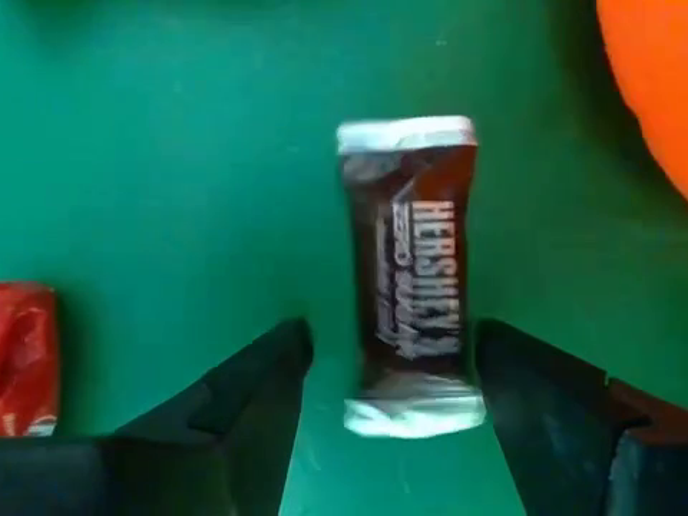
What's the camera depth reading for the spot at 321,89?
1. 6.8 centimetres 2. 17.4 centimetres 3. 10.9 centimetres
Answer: 3
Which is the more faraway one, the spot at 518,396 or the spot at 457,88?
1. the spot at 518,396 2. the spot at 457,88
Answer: 2
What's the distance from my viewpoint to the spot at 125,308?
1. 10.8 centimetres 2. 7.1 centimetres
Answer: 1
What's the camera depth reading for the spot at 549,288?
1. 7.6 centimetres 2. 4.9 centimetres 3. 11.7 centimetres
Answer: 3
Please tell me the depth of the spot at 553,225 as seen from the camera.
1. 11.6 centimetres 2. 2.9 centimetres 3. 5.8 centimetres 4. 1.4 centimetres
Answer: 1
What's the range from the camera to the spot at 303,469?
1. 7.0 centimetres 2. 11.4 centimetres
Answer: 2
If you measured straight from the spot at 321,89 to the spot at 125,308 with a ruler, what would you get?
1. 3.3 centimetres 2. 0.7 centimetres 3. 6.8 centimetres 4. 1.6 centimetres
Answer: 3
